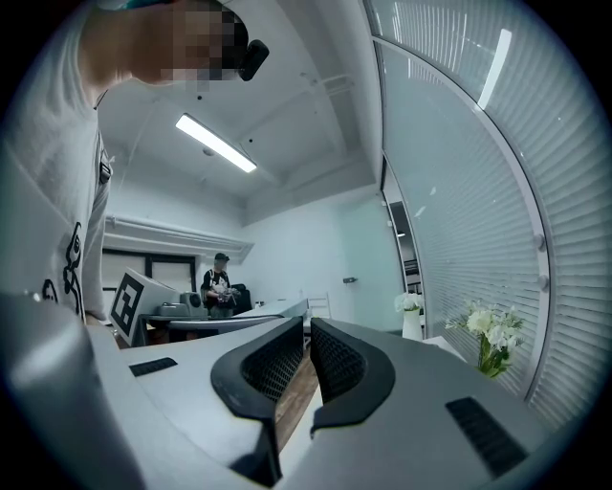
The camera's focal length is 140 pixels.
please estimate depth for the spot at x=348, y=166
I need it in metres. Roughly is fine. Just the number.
2.4
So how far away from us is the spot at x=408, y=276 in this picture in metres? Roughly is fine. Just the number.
2.0
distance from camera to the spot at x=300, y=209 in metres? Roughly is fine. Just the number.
2.7
